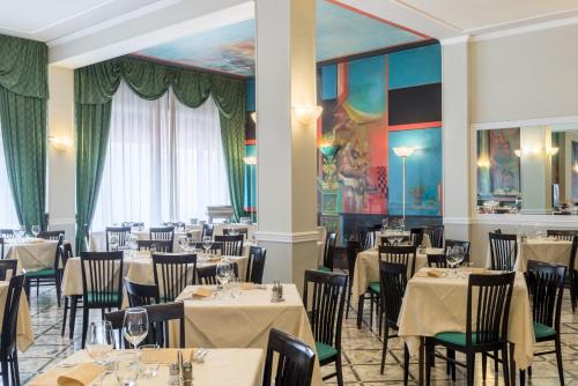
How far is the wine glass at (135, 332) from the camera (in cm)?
212.9
